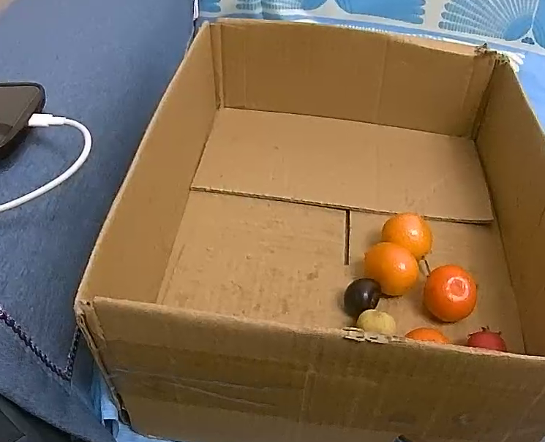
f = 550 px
Question: Pixel (x=463, y=260) — depth, in cm? Round it.
Answer: 41 centimeters

Question: Give the pixel coordinates of the blue sofa armrest.
Answer: (x=55, y=61)

Question: Point to an open cardboard box, then give the depth in cm.
Answer: (x=303, y=380), 27 centimeters

